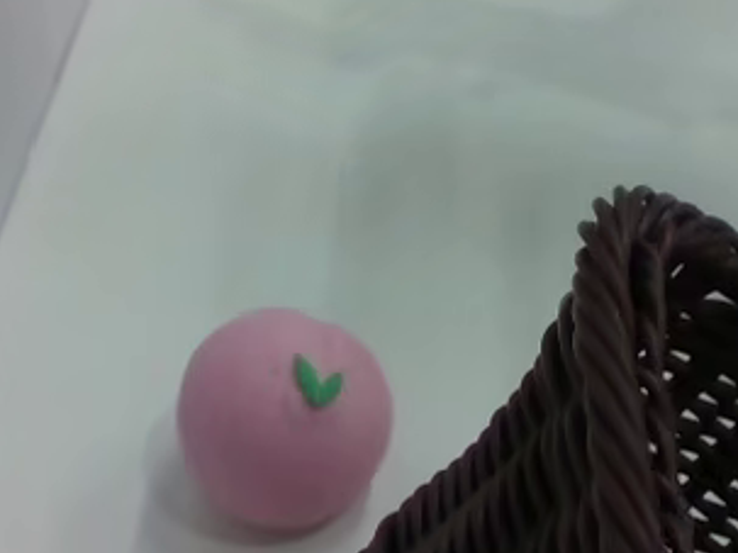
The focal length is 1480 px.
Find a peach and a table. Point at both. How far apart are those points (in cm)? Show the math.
Peach: at (281, 417), depth ≈ 41.7 cm
Table: at (422, 57), depth ≈ 62.7 cm
Offset across the image ≈ 14.4 cm
Depth offset = 62.7 - 41.7 = 21.0 cm
Straight-line distance = √(offset across the image² + depth offset²) = √(14.4² + 21.0²) = 25.5 cm
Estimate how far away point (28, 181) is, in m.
0.567
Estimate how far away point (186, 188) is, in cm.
56.6
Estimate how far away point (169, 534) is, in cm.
44.9
